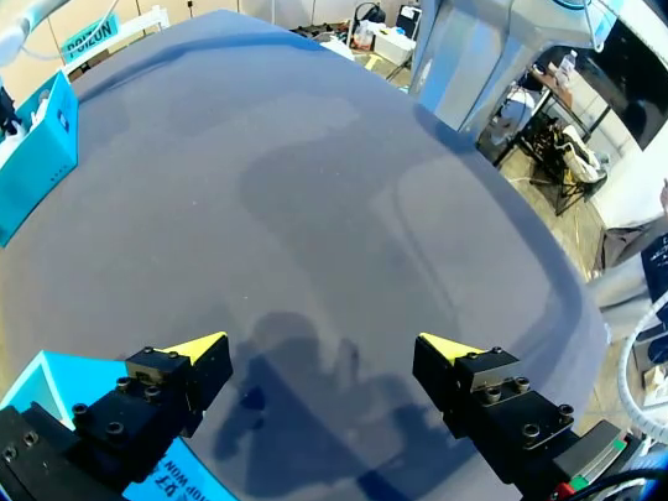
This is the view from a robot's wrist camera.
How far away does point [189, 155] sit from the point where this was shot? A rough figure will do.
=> It's roughly 13in from the lens.
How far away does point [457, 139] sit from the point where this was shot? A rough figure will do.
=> It's roughly 17in from the lens.
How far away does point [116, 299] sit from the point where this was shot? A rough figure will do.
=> It's roughly 10in from the lens.
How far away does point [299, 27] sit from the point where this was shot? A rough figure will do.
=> It's roughly 74in from the lens.
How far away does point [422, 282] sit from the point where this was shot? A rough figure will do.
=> It's roughly 12in from the lens.
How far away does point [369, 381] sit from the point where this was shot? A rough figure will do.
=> It's roughly 10in from the lens.
